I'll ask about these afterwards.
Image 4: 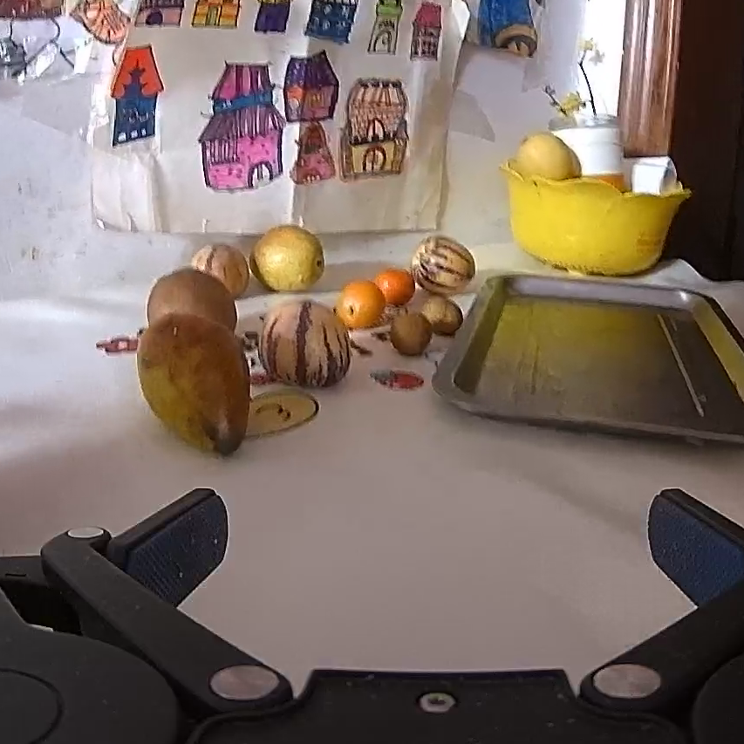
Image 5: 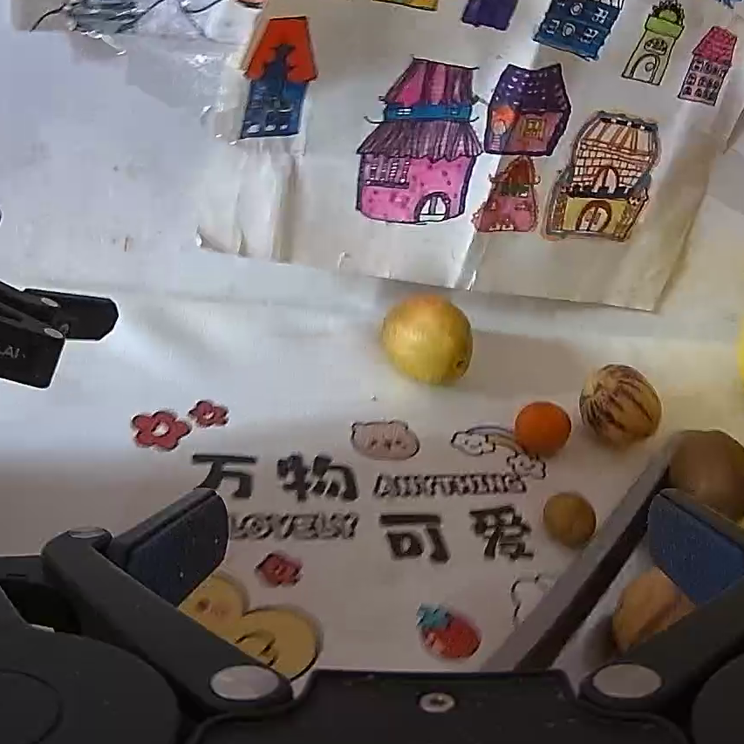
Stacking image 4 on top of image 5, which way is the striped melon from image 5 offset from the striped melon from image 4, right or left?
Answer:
Right.
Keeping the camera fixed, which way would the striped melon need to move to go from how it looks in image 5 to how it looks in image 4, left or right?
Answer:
Left.
